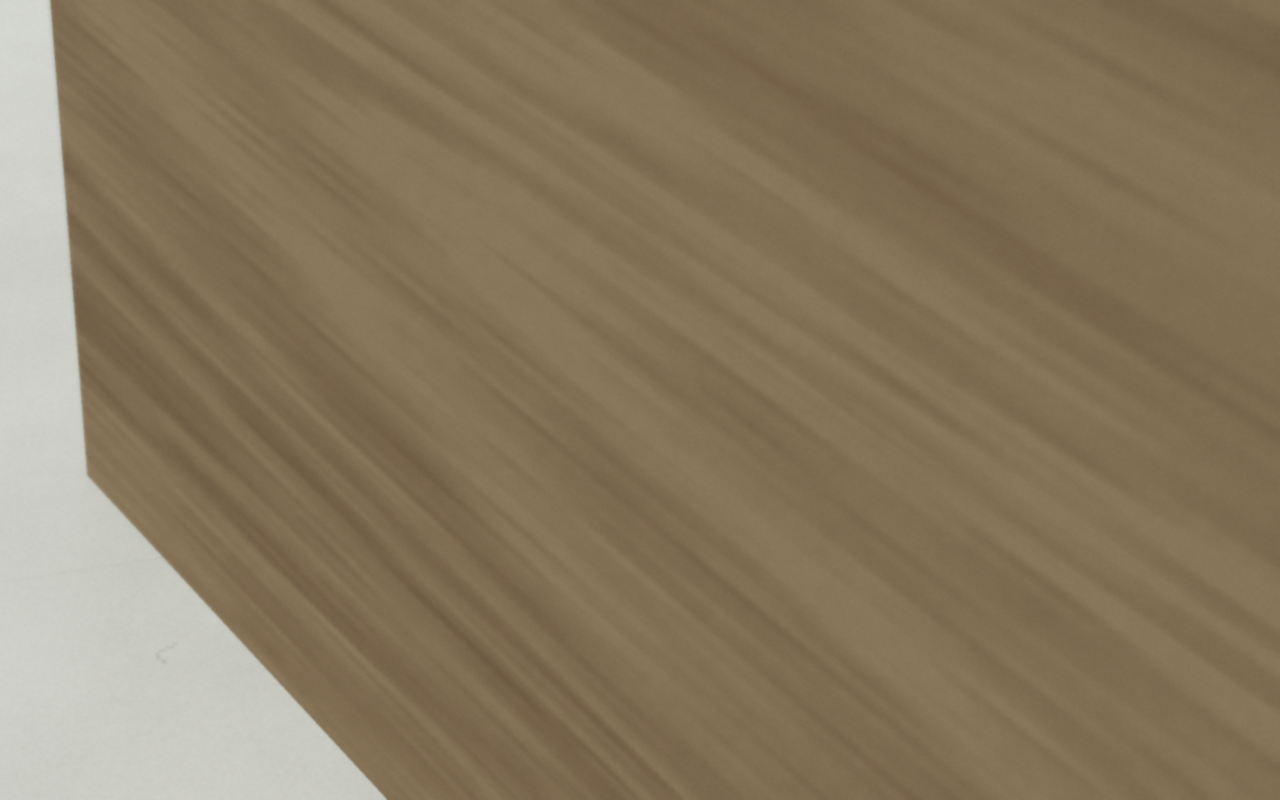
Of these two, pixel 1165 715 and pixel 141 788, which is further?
pixel 141 788

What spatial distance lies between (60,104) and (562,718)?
12.6cm

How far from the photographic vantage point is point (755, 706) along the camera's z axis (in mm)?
271

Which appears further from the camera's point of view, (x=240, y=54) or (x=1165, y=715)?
(x=240, y=54)

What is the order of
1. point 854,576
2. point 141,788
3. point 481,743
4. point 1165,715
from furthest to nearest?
point 141,788
point 481,743
point 854,576
point 1165,715

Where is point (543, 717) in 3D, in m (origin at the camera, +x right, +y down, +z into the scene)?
(-0.010, 0.034, 0.309)

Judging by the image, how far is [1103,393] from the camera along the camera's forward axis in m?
0.215

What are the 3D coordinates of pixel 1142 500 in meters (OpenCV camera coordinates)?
(0.038, 0.008, 0.215)

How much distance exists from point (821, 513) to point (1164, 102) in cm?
6.4

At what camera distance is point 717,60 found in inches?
9.71

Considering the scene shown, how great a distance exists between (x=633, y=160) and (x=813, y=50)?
3.3 centimetres

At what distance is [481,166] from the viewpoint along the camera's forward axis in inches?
11.32

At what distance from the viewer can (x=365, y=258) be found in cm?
31.6

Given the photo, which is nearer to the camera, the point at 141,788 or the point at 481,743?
the point at 481,743

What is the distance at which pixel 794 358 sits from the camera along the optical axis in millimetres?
249

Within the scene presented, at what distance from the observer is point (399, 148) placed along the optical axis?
302 millimetres

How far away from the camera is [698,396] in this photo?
264 mm

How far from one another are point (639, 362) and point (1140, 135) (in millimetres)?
78

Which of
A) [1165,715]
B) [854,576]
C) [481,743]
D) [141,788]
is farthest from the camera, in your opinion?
[141,788]

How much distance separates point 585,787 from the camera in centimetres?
30.6

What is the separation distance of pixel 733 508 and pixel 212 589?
13.6cm

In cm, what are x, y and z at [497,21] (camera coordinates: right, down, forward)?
(-1.4, -3.7, 27.7)

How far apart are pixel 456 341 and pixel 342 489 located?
0.138 feet
